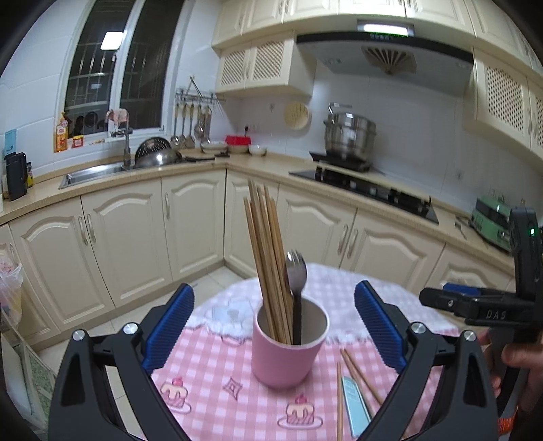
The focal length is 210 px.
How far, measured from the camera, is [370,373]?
0.231 metres

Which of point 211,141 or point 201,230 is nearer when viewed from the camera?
point 201,230

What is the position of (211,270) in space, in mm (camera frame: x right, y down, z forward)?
(-449, 316, 1460)

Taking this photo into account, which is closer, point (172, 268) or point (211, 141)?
point (172, 268)

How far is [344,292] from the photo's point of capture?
40.3 cm

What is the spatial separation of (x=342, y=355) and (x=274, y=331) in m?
0.140

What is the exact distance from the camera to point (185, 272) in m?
1.260

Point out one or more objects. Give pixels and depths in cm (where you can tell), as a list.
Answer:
- pink cup (286, 353): 17.2 cm
- pink checked tablecloth (217, 390): 19.7 cm
- hob (367, 190): 86.8 cm
- sink (91, 173)
- black handle (297, 319): 22.8 cm
- light blue utensil (355, 404)

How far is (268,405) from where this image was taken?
188 millimetres

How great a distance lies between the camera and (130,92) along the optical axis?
1.006 m

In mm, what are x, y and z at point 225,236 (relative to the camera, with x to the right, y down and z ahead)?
(-334, 63, 1431)

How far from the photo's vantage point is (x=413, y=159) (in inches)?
41.20

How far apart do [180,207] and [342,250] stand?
2.854 feet

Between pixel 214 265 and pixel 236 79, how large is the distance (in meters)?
1.441

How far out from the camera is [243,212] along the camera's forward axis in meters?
1.244

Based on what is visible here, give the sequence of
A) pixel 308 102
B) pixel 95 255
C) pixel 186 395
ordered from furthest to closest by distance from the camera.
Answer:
1. pixel 308 102
2. pixel 95 255
3. pixel 186 395

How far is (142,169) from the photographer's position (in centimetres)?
87.0

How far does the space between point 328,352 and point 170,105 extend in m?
1.750
